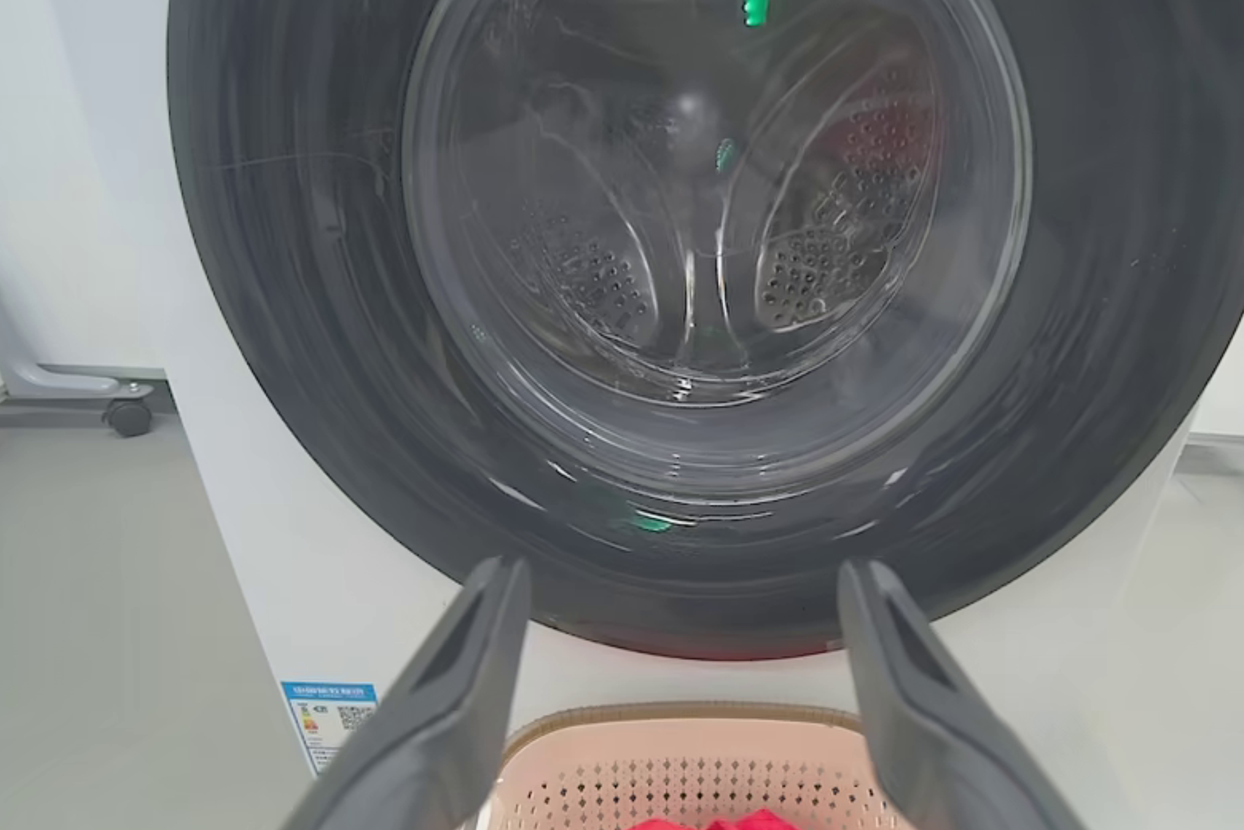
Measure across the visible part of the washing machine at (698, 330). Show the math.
Physical size ~ 52.6 cm
Opposite edges: (160, 330), (1233, 330)
Size in the image = 1233 - 160 = 1073 px
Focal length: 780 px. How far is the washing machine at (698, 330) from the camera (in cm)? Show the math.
Distance = focal length * physical size / size in the image = 780 * 52.6 / 1073 = 38.2 cm
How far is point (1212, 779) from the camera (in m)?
0.684
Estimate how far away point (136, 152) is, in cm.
34.6
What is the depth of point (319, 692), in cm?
54.0
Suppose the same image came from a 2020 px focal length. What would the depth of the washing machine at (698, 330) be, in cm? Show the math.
Distance = focal length * physical size / size in the image = 2020 * 52.6 / 1073 = 99.0 cm
